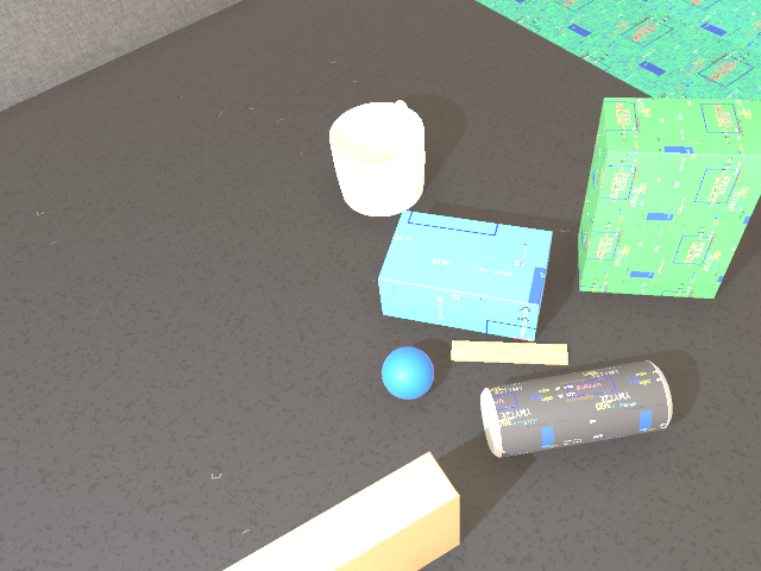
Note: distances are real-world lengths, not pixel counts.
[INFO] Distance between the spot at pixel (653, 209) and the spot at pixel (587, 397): 15.8cm
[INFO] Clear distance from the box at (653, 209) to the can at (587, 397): 9.2cm
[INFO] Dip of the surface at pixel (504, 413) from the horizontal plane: 16 deg
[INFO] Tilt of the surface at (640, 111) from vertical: 90 deg
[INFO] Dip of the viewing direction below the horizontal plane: 51 deg
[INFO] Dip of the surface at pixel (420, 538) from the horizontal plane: 90 deg
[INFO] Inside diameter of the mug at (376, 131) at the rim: 9.0cm
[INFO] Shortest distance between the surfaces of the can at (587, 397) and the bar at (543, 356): 3.2cm
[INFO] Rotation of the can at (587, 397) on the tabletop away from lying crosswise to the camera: 8 deg
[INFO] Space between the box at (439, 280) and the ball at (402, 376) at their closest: 4.6cm
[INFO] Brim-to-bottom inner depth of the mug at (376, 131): 7.0cm
